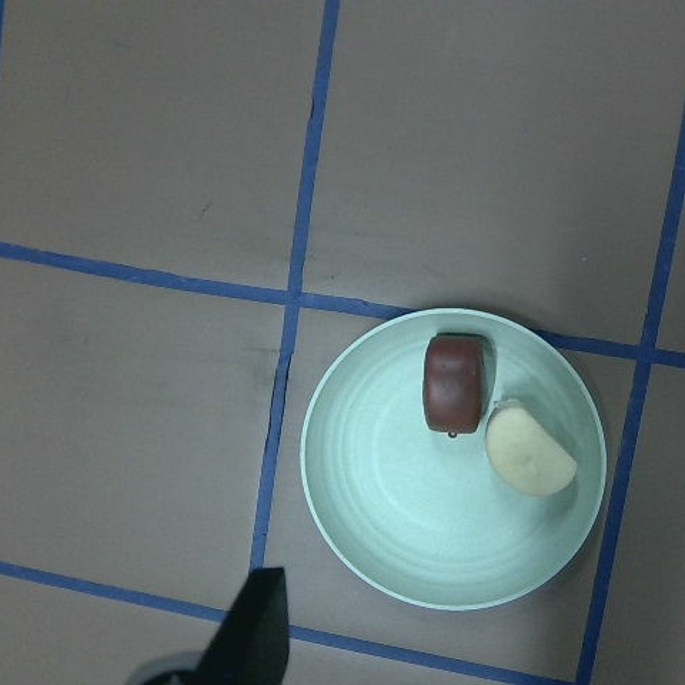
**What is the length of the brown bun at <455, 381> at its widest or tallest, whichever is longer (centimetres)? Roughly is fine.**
Approx. 7 centimetres

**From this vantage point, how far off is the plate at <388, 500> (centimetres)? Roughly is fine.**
Approx. 46 centimetres

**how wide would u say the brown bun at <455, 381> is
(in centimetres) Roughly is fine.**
Approx. 4 centimetres

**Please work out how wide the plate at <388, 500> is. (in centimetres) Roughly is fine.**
Approx. 20 centimetres

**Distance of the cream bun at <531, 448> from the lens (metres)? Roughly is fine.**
Approx. 0.41 metres

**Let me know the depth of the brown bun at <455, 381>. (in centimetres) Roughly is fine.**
Approx. 41 centimetres

